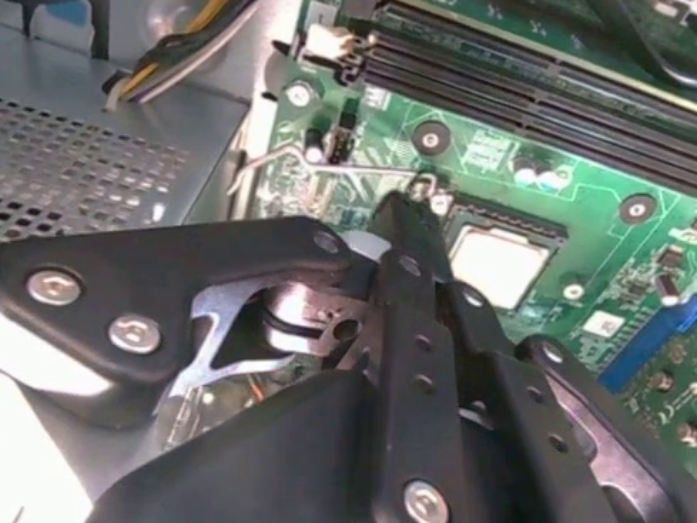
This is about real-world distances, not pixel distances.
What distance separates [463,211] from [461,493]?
0.447 feet

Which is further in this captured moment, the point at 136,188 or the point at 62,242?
the point at 136,188

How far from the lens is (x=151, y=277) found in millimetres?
81

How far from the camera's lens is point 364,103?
0.176 metres

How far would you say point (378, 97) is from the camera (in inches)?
6.86

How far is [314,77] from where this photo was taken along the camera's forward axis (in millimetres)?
172

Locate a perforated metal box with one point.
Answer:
(37, 171)

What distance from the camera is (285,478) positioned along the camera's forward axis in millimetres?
67

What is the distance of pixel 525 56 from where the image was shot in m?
0.156

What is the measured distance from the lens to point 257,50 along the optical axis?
0.179 meters

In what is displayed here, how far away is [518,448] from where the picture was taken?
82mm

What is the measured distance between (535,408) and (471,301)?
38 mm

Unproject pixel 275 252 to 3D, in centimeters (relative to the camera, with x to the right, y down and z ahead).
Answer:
(-1.3, -0.2, 10.1)

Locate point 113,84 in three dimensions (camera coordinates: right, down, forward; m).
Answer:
(-0.072, -0.054, 0.174)

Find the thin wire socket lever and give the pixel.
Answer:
[281, 151]

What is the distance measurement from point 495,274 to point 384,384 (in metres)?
0.134

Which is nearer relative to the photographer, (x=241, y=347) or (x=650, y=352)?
(x=241, y=347)

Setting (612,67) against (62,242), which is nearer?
(62,242)

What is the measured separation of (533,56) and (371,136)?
0.179ft
